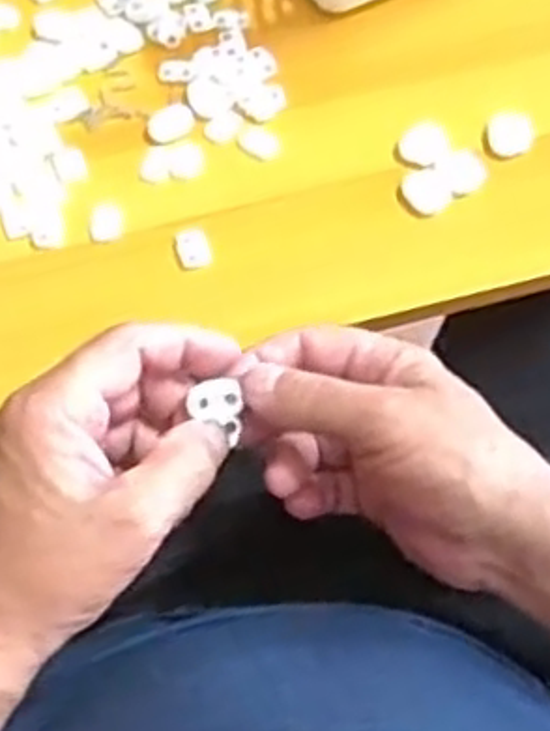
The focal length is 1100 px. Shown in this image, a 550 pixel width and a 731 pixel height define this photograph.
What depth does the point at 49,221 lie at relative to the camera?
516 mm

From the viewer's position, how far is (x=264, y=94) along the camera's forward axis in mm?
541

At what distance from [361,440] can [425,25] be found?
261 millimetres

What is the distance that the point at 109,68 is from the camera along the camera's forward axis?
55.5 cm

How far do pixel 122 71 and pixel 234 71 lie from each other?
5.6cm

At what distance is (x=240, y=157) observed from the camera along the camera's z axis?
528 millimetres

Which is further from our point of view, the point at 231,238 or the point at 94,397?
the point at 231,238

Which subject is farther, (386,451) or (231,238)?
(231,238)

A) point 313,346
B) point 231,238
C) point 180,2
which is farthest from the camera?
point 180,2

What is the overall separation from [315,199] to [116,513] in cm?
20.8

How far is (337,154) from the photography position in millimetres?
529

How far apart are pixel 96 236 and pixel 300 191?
98 millimetres

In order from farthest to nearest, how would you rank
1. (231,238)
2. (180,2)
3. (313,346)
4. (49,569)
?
(180,2), (231,238), (313,346), (49,569)

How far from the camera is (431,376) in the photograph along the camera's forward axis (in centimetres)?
41.7

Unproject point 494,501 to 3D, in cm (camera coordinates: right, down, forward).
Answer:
(7.7, 4.8, 38.5)

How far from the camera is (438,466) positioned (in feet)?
1.27

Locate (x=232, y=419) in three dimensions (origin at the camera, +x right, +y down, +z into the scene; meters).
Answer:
(-0.016, 0.021, 0.423)

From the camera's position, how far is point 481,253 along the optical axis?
51.5cm

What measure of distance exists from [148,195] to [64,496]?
194mm

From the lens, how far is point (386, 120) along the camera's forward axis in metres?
0.53

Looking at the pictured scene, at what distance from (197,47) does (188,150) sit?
6.5 cm

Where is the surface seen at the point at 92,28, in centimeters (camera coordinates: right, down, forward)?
(-9.3, -17.2, 56.5)

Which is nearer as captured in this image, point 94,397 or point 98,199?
point 94,397
